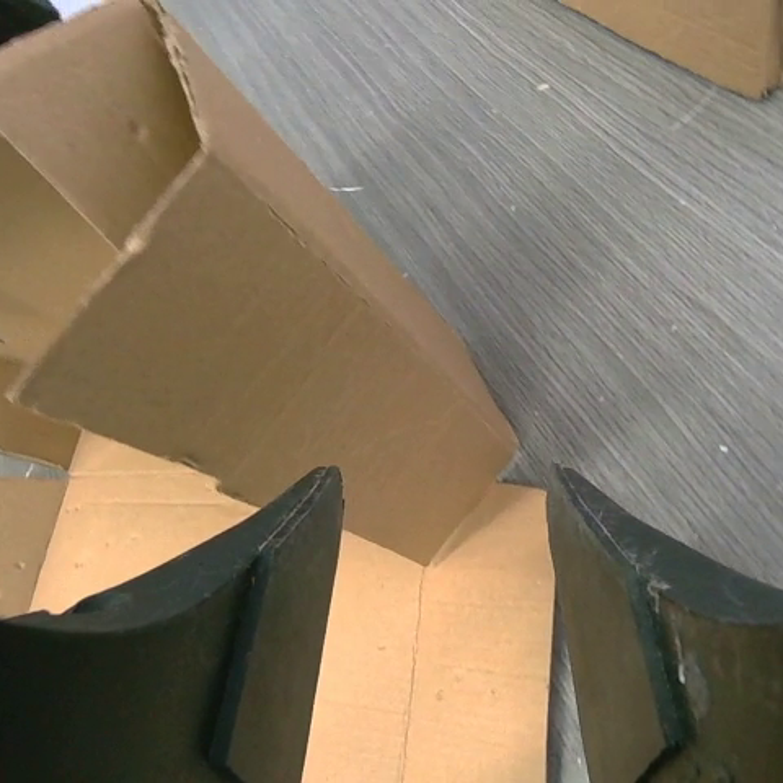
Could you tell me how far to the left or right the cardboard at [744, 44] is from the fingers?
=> Right: 12.3 centimeters
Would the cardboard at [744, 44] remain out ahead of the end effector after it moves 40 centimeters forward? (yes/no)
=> No
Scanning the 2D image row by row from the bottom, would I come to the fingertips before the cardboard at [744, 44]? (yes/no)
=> Yes
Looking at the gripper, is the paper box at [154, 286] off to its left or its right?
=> Left
